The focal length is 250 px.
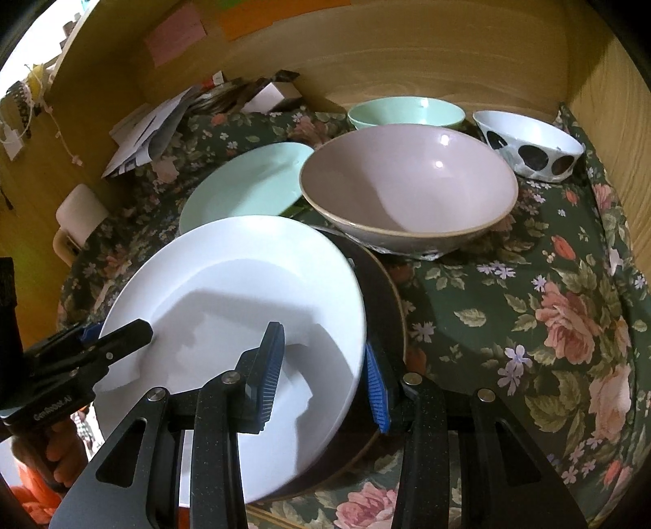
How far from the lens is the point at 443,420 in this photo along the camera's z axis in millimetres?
54

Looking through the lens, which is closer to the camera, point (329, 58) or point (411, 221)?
point (411, 221)

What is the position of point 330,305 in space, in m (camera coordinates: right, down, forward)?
(0.006, 0.018, 0.129)

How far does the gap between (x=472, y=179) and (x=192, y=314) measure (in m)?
0.238

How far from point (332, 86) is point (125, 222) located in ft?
1.337

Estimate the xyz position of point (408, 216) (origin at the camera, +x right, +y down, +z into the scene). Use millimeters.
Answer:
(73, -43, 191)

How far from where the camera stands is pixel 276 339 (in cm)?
10.2

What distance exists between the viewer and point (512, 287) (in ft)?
0.422

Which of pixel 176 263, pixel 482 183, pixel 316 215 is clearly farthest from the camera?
pixel 316 215

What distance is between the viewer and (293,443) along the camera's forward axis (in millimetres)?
88

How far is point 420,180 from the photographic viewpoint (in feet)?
0.664

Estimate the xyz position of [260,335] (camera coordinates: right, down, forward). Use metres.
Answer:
(-0.034, 0.038, 0.141)

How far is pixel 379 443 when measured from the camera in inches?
4.02

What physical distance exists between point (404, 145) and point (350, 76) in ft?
0.622

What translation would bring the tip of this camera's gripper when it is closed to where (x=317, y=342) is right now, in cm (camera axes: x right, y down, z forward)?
(-0.1, 0.0, -0.7)

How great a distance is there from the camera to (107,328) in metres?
0.145

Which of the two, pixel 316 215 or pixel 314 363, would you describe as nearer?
pixel 314 363

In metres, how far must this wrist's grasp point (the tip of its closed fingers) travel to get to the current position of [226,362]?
0.058

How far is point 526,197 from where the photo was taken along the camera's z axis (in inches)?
6.81

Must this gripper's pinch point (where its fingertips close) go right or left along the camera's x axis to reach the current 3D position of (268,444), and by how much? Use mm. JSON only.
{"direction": "left", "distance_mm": 24}

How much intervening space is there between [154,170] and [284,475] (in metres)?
0.435

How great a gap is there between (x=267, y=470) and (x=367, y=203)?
19.8 cm

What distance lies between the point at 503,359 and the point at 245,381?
128mm

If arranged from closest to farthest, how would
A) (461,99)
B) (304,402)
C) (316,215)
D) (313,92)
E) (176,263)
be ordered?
(304,402)
(176,263)
(316,215)
(461,99)
(313,92)

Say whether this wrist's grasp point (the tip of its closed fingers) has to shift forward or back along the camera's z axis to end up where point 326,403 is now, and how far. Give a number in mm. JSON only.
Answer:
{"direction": "back", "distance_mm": 33}

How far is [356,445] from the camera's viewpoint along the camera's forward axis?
87 mm

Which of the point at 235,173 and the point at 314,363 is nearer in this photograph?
the point at 314,363
